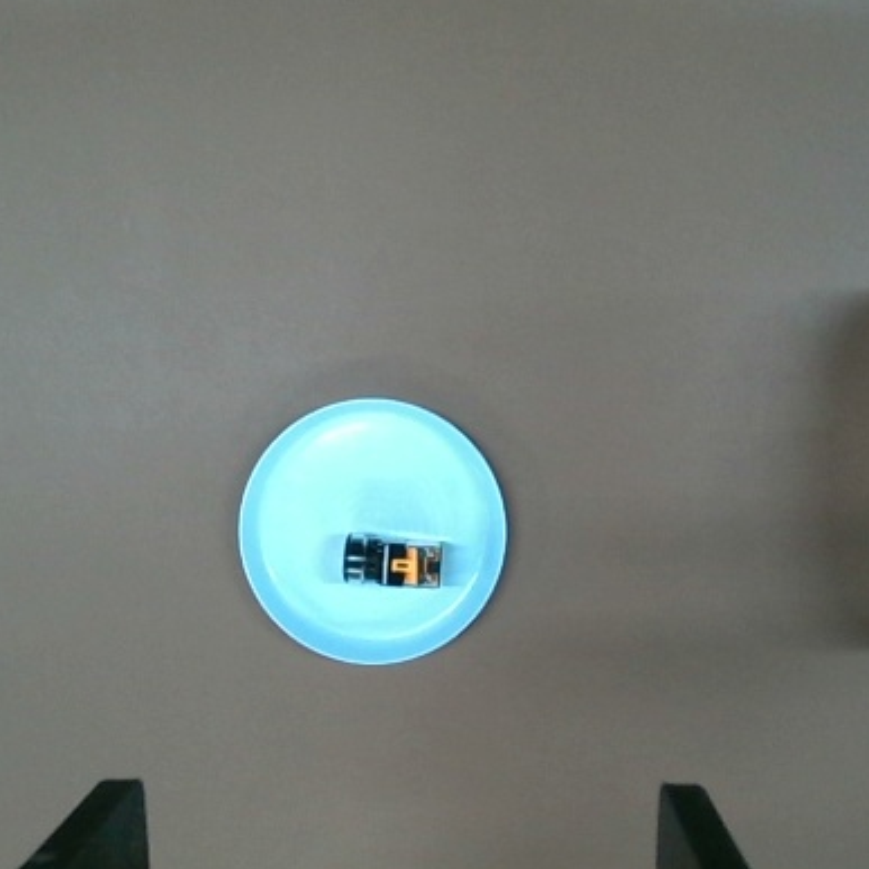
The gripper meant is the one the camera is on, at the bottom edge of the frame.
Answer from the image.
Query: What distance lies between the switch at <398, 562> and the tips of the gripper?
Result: Around 42.6 cm, I'd say.
